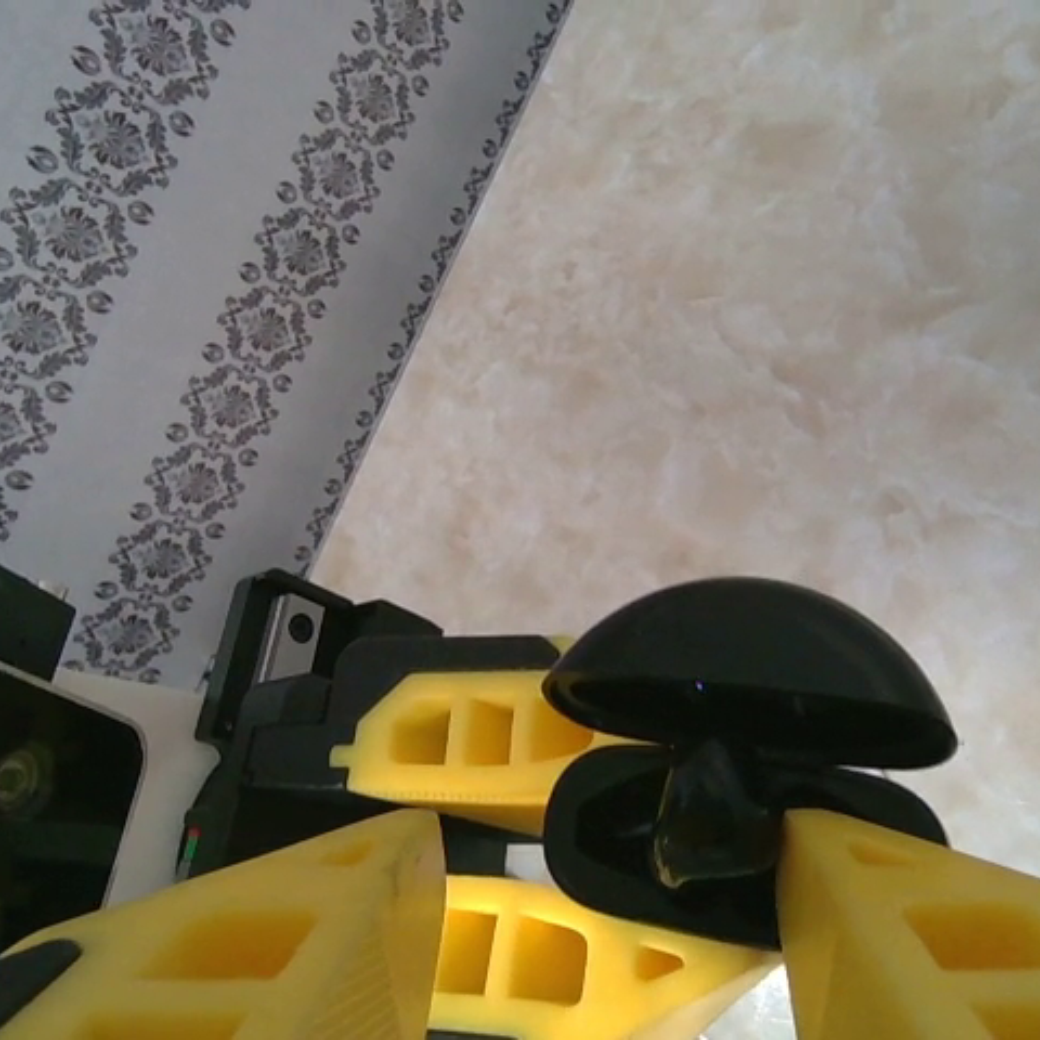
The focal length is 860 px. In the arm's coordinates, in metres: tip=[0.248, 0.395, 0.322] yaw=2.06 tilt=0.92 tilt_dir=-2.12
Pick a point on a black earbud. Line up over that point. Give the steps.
Black earbud: at (705, 815)
Spot straight below the gripper: (648, 847)
Gap right in the picture ≈ 0.009 m
Gap up in the picture ≈ 0.003 m
Picture right, in the arm's axes = (cos(yaw), sin(yaw)) = (cos(2.06), sin(2.06)) = (-0.470, 0.883)
Picture up, in the arm's axes = (-sin(yaw), cos(yaw)) = (-0.883, -0.470)
Move = gap right × picture right + gap up × picture up = 0.009 × (-0.470, 0.883) + 0.003 × (-0.883, -0.470) = (-0.007, 0.007) m
Goal = tip + move = (0.248, 0.395) + (-0.007, 0.007) = (0.241, 0.402) m
Distance to move = √((-0.007)² + 0.007²) = 0.010 m
Lined up before moving (within 0.02 m)? 0.010 < 0.02, so yes
